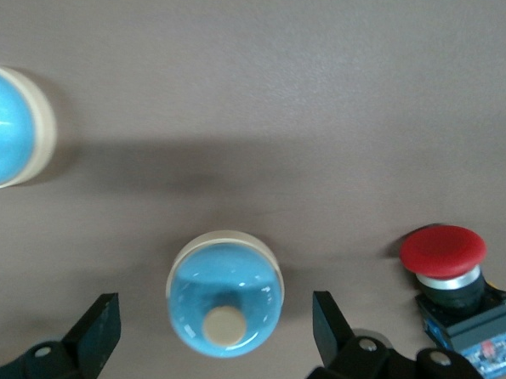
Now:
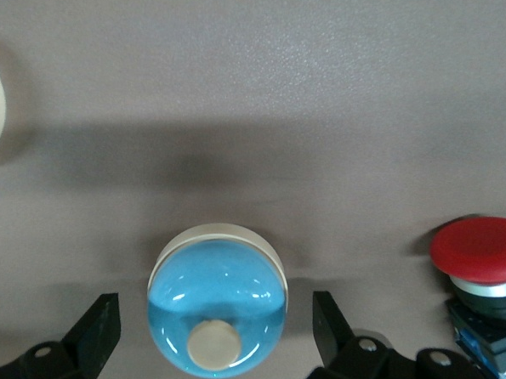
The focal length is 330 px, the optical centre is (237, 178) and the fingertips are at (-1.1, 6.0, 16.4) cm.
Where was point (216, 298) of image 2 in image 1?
[225, 289]
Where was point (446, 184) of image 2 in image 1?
[412, 199]
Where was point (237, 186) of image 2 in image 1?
[242, 199]
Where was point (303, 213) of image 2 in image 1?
[296, 222]
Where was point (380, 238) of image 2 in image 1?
[360, 243]
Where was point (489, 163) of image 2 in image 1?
[447, 182]
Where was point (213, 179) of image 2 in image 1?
[223, 194]
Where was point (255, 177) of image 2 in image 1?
[257, 192]
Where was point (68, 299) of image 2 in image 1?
[95, 291]
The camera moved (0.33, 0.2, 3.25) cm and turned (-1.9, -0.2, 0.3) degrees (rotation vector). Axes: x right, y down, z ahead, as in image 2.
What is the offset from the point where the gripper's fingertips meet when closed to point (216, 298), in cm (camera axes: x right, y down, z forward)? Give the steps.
Match in image 1: (225, 289)
Lens distortion: small
Without the rotation = (225, 289) rotated by (1.9, 0.2, -0.3) degrees = (227, 277)
Shift in y = 277 - 298 = -21 px
Pixels from centre = 277 - 178 = 99 px
Depth = (focal length × move down - pixels from centre × move ahead) / shift = (330 × 0.2 - 99 × 3.25) / (-21) = (66 - 321.75) / (-21) = -255.75 / (-21) = 12.2 cm
Right of the camera = (x - centre x) × depth / focal length = (216 - 237) × 12.2 / 330 = -0.8 cm
Down from the camera = (y - centre y) × depth / focal length = (298 - 178) × 12.2 / 330 = 4.4 cm
From the fingertips = (right, down, depth) - fingertips = (-0.8, 4.4, 12.2) - (-1.1, 6.0, 16.4) = (0.3, -1.6, -4.2) cm
Would closing now pinch that exact spot? no
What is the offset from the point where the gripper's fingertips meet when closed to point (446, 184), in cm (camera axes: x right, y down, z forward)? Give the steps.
Match in image 1: (412, 199)
Lens distortion: small
Without the rotation = (412, 199) rotated by (1.9, 0.2, -0.3) degrees = (413, 187)
Shift in x = 413 - 446 = -33 px
Pixels from centre = 413 - 237 = 176 px
Depth = (focal length × move right - pixels from centre × move ahead) / shift = (330 × 0.33 - 176 × 3.25) / (-33) = (108.9 - 572) / (-33) = -463.1 / (-33) = 14.0 cm
Right of the camera = (x - centre x) × depth / focal length = (446 - 237) × 14.0 / 330 = 8.9 cm
Down from the camera = (y - centre y) × depth / focal length = (184 - 178) × 14.0 / 330 = 0.3 cm
From the fingertips = (right, down, depth) - fingertips = (8.9, 0.3, 14.0) - (-1.1, 6.0, 16.4) = (10.0, -5.7, -2.4) cm
Would closing now pinch that exact spot? no
